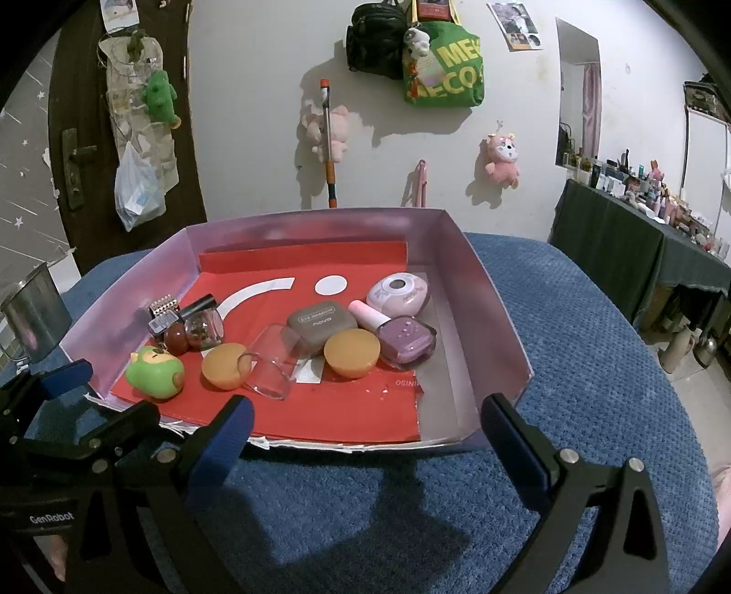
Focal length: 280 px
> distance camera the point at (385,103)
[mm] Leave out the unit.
911
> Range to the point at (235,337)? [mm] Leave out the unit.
225
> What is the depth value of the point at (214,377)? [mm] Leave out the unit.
168
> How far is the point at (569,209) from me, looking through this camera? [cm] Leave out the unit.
104
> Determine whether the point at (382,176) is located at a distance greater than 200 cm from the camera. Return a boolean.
False
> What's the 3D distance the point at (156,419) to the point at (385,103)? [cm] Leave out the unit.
125
